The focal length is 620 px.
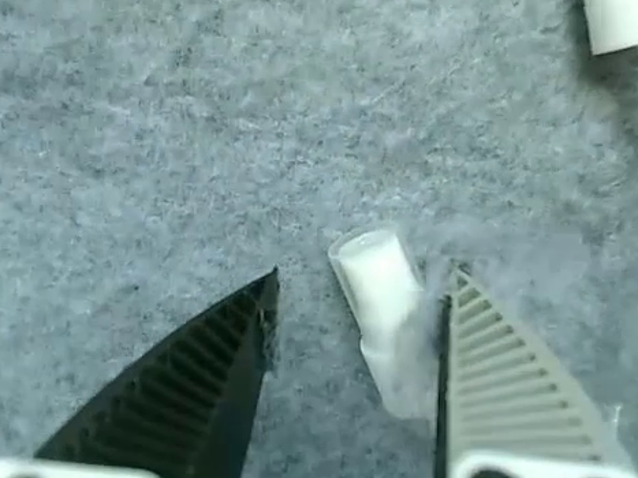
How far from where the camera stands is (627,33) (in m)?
0.121

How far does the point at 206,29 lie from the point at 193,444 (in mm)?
87

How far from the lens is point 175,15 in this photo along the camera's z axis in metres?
0.132

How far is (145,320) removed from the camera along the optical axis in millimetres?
152

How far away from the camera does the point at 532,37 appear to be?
134 millimetres

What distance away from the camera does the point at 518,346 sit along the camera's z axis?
10.9cm

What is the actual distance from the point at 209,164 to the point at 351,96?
3.6 cm

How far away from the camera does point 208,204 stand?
0.472 feet

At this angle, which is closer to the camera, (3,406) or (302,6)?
(302,6)

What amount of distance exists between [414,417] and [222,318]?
6.4cm

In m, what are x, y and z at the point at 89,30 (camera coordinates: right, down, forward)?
(-0.051, -0.046, 0.133)

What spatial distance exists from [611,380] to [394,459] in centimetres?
5.7

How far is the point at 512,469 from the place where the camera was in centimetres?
8.0

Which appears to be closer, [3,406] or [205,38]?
[205,38]

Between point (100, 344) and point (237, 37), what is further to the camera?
point (100, 344)

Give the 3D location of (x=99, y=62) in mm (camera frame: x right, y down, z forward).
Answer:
(-49, -40, 135)

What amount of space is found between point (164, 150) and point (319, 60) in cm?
4.1

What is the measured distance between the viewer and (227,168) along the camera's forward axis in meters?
0.141

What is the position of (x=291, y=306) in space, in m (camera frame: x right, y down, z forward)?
(-0.007, 0.016, 0.151)

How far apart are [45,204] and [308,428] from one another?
0.279 ft

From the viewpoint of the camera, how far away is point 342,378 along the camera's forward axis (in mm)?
156
